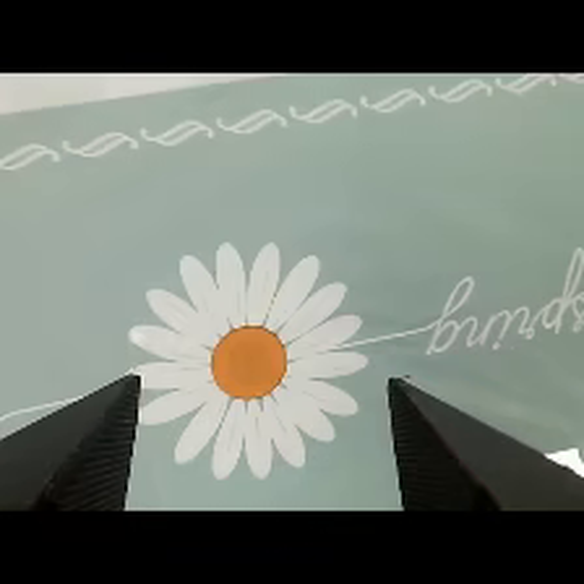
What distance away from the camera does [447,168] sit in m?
0.320

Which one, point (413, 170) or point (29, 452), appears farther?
point (413, 170)

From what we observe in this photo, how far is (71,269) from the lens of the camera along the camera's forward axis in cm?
29.2

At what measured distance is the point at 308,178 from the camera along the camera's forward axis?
1.006 feet

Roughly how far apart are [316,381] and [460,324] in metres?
0.084

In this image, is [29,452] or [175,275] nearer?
[29,452]

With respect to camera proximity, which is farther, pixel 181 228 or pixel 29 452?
pixel 181 228

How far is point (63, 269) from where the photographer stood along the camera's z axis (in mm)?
291

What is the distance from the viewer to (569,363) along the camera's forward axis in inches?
13.92

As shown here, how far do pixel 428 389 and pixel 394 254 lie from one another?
0.253 feet

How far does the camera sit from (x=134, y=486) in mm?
314

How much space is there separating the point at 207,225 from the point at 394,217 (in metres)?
0.095

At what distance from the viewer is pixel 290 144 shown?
302 millimetres

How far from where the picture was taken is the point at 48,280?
0.954 ft

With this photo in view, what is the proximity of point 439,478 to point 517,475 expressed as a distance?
15 mm

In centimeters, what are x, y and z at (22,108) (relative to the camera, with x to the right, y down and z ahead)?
(-11.0, -8.5, 27.6)

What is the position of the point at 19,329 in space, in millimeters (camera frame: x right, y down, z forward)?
(-118, 13, 292)

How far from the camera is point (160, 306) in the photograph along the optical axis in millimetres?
303

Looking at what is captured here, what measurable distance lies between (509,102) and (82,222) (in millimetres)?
221

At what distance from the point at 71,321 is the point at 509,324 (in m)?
0.229

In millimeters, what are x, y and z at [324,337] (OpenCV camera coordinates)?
(27, 18, 322)
